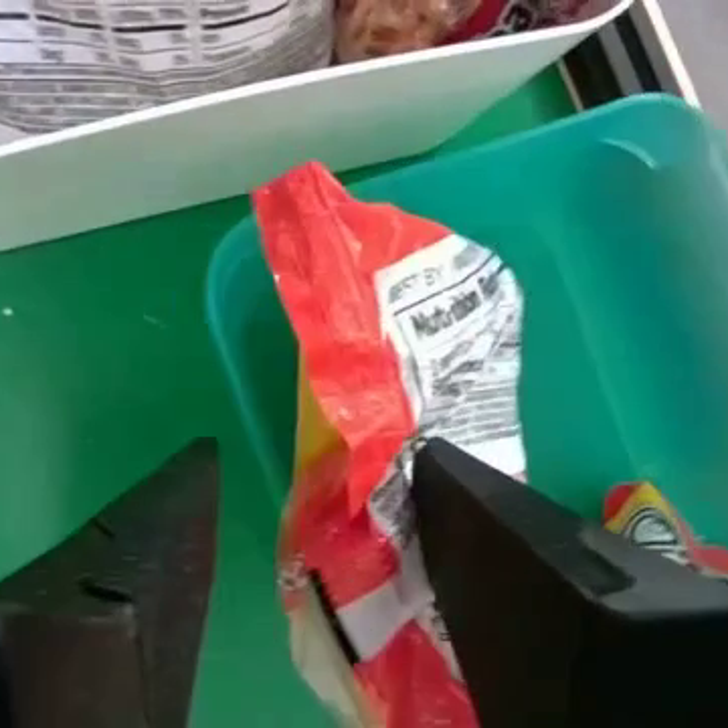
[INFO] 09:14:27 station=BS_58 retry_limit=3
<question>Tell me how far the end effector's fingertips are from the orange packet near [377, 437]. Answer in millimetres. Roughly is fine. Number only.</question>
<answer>17</answer>
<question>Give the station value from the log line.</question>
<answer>BS_58</answer>
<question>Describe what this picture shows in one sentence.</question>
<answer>A crumpled red and white snack packet lies between two dark gripper fingers, partly over a teal bin on a green surface, with a white container of more packets behind it.</answer>
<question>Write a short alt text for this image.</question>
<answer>Gripper at a crumpled packet over a teal bin</answer>
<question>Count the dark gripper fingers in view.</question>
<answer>Two</answer>
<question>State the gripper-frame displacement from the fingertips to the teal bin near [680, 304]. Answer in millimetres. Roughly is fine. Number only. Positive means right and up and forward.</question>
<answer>[105, 7, 82]</answer>
